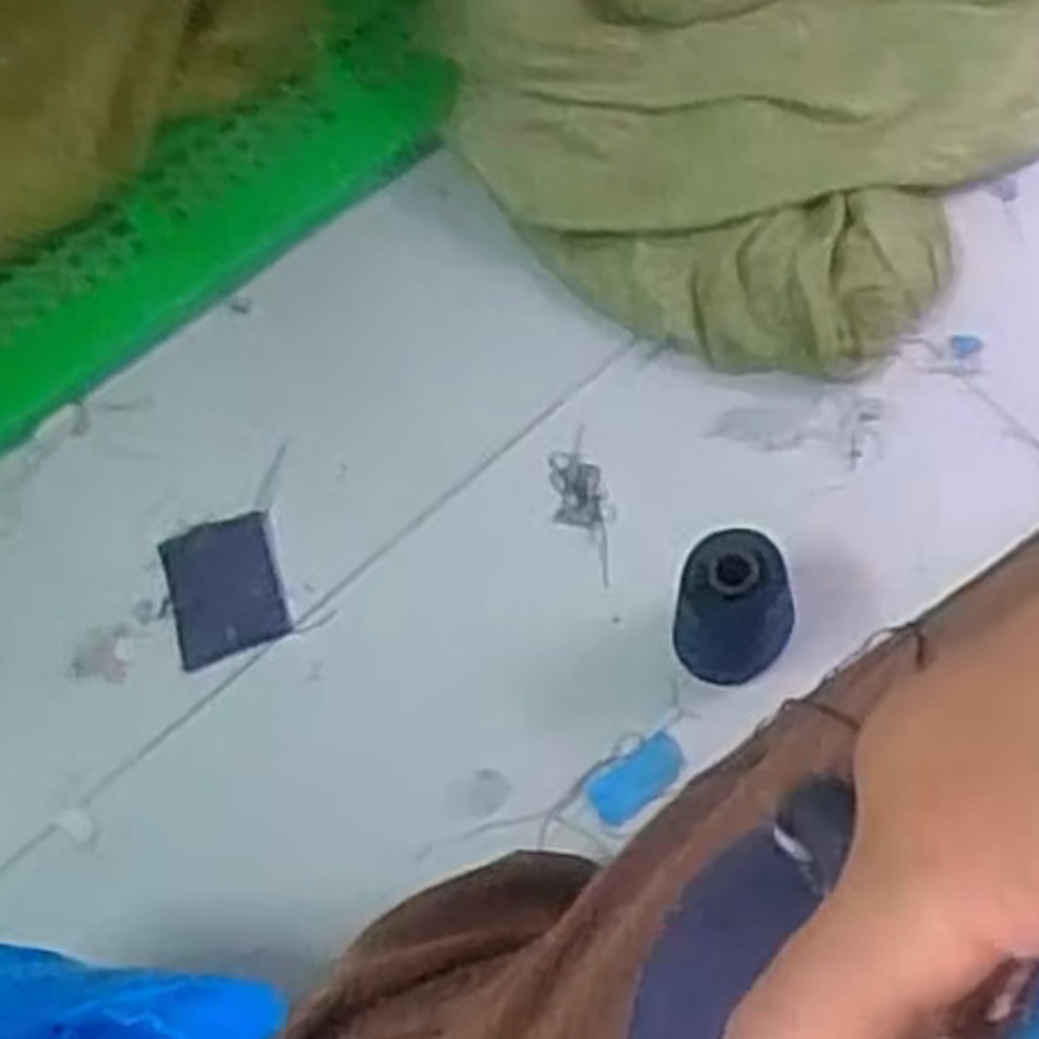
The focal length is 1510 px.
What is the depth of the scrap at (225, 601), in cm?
84.7
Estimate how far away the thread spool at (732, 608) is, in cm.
78.2
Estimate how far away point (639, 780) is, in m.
0.81
